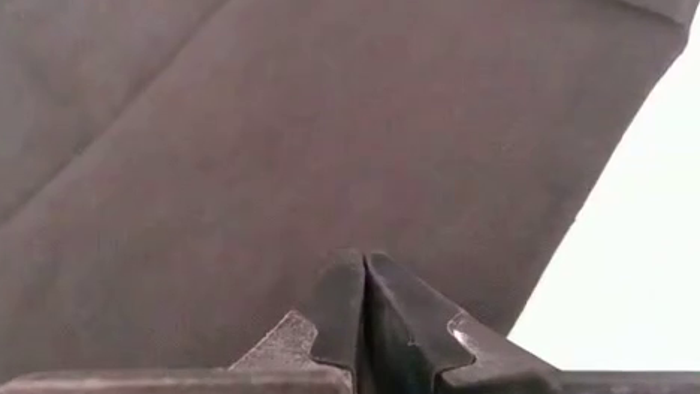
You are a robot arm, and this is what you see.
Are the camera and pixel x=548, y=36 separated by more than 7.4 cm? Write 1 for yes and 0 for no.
1
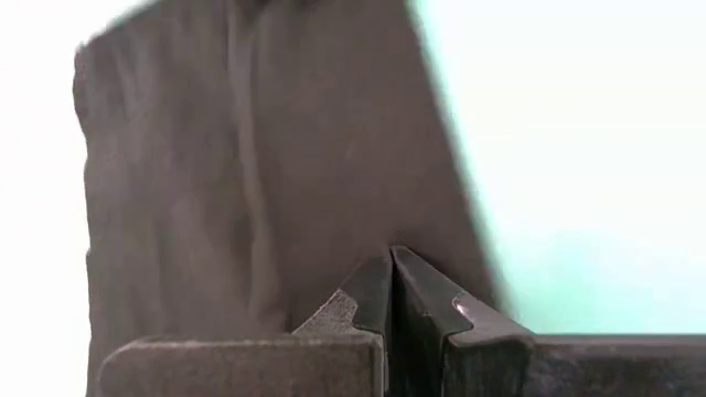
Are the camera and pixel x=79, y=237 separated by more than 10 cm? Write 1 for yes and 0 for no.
1
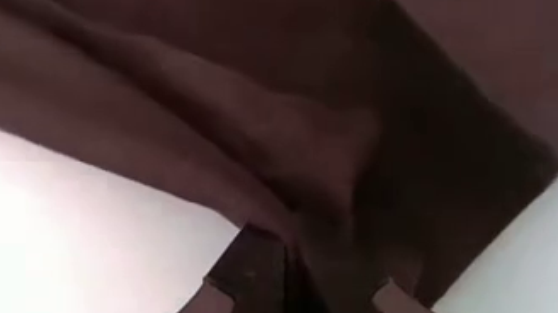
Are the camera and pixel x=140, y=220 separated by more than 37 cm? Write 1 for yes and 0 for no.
0
